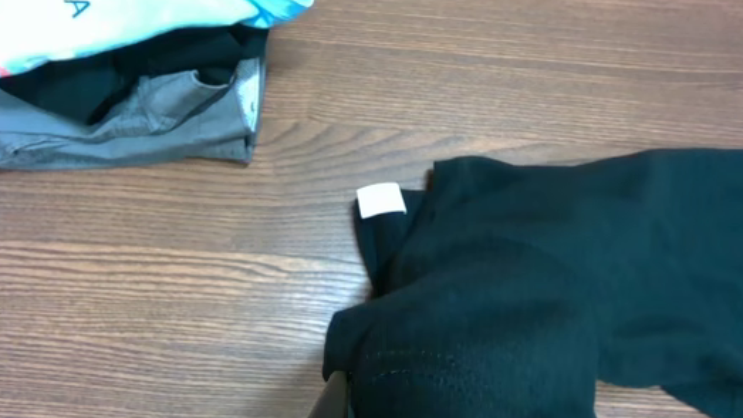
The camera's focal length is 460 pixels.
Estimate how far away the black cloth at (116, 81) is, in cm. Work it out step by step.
Real span ≈ 17.5 cm
Edge pixels: (31, 103), (264, 44)
Span in the image = √((264 − 31)² + (103 − 44)²) = 240 px
Distance from the camera = focal length × real span / span in the image = 460 × 17.5 / 240 = 33.5 cm
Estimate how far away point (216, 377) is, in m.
0.33
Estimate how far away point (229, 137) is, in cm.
36.1
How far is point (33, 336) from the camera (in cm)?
33.0
